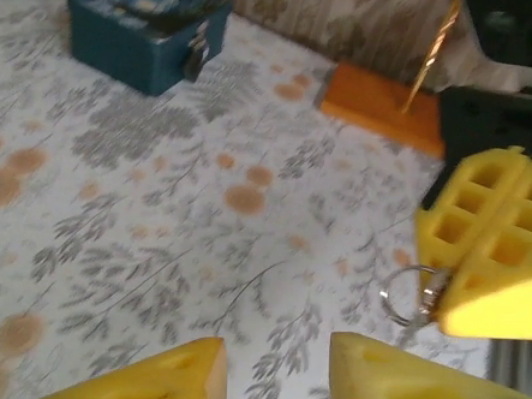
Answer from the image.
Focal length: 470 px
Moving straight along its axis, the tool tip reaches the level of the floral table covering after 266mm.
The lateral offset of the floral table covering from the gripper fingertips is 161mm to the left.
